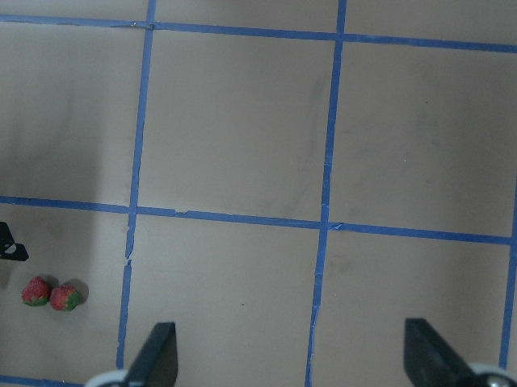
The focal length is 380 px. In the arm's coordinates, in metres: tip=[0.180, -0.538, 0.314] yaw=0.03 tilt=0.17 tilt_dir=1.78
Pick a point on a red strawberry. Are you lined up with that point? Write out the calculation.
Red strawberry: pixel (36, 292)
Going straight down, the gripper lands at: (280, 255)
Gap right in the image ≈ -0.301 m
Gap up in the image ≈ -0.039 m
Image right, in the arm's axes = (cos(yaw), sin(yaw)) = (cos(0.03), sin(0.03)) = (1.000, 0.030)
Image up, in the arm's axes = (-sin(yaw), cos(yaw)) = (-0.030, 1.000)
Move = gap right * image right + gap up * image up = -0.301 * (1.000, 0.030) + (-0.039) * (-0.030, 1.000) = (-0.300, -0.048) m
Goal = tip + move = (0.180, -0.538) + (-0.300, -0.048) = (-0.120, -0.586) m
Distance to move = sqrt((-0.300)^2 + (-0.048)^2) = 0.304 m
Lined up (within 0.02 m)? 0.304 >= 0.02, so no
